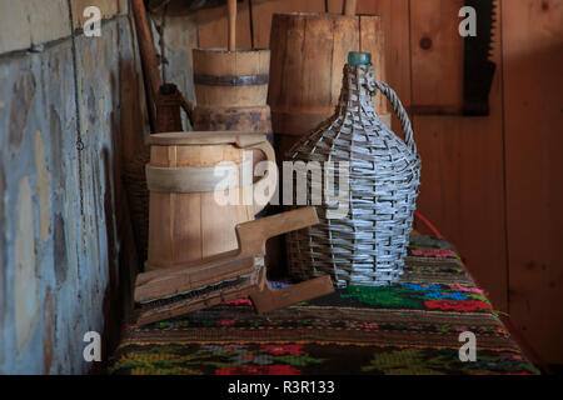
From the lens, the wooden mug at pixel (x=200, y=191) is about 1792 millimeters away.
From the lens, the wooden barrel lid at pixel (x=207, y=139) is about 1789 millimeters away.
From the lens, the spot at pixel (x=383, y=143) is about 1893 millimeters away.
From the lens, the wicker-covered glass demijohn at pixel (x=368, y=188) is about 1872 millimeters away.
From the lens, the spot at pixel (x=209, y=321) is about 1772 millimeters away.
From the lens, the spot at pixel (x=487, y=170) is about 2714 millimeters away.
